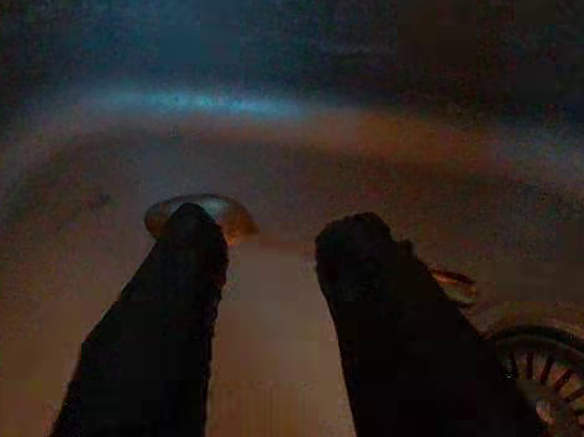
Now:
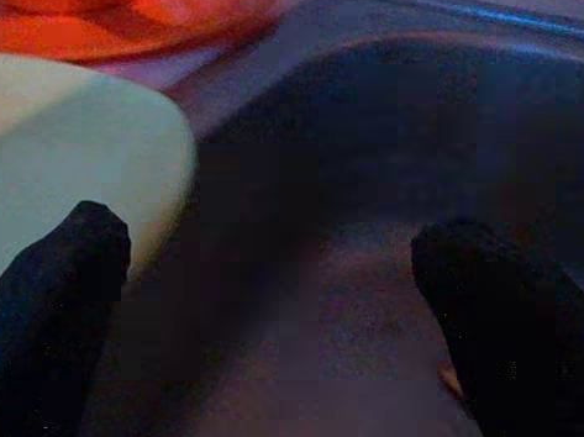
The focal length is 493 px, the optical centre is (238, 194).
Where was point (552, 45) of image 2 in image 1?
out of view
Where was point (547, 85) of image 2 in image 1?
out of view
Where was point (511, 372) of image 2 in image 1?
on the gripper
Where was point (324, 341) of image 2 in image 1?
[10, 239]
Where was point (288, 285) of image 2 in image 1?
out of view
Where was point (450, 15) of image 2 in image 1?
out of view
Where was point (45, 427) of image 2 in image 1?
on the gripper
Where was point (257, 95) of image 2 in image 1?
out of view
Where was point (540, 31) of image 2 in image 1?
out of view
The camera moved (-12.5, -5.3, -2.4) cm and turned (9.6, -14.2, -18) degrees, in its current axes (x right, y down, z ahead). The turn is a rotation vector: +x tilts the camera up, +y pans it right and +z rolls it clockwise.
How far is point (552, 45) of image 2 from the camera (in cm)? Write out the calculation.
In image 1: out of view, so can't triangulate
Depth by eye ≈ 27.6 cm
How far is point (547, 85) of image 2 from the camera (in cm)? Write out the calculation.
In image 1: out of view, so can't triangulate
Depth by eye ≈ 27.7 cm
